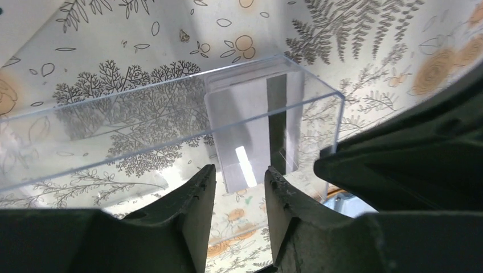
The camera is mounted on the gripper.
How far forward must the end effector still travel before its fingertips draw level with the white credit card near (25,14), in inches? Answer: 1.3
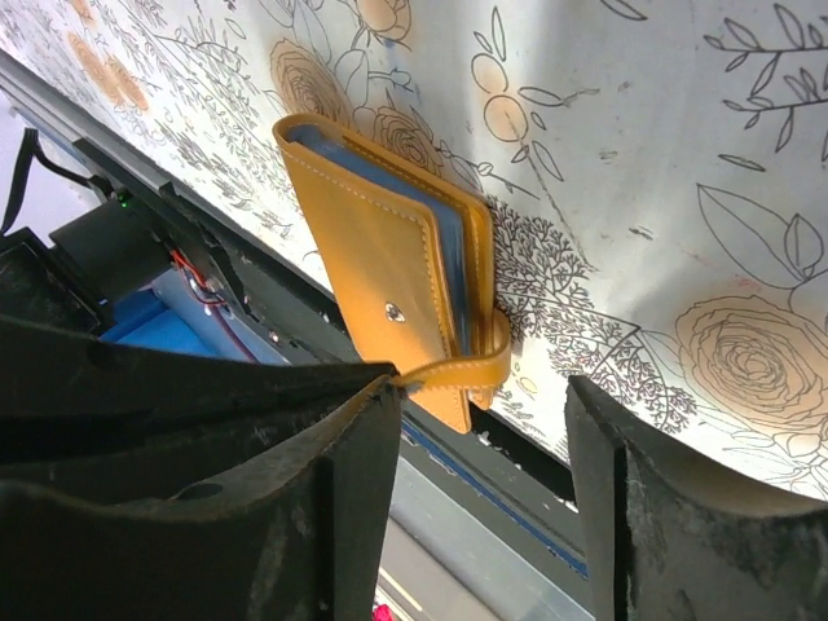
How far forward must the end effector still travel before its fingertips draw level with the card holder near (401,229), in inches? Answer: 1.2
